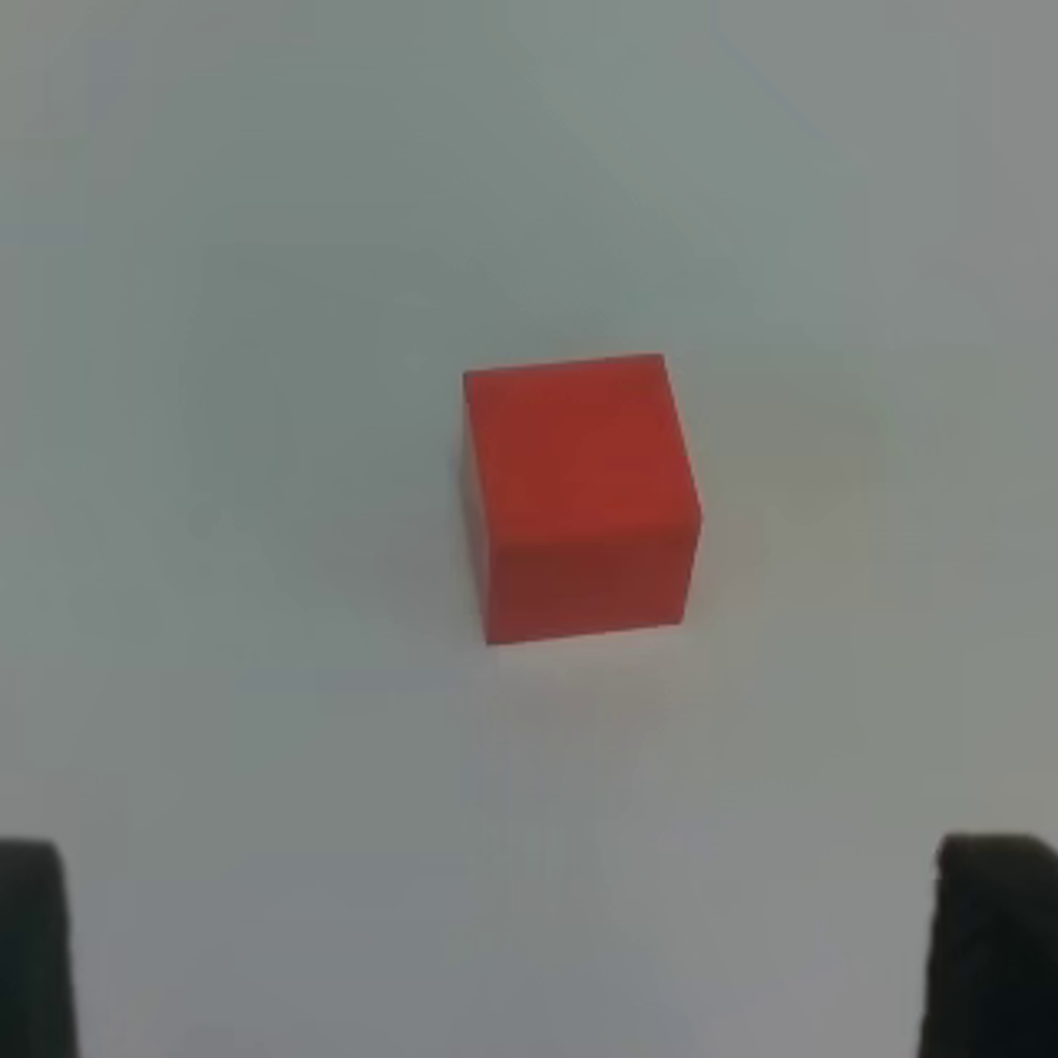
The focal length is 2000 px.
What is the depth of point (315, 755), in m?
0.363
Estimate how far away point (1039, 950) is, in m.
0.103
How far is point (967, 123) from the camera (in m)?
0.474
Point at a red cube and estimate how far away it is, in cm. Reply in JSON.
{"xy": [580, 494], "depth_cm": 35.2}
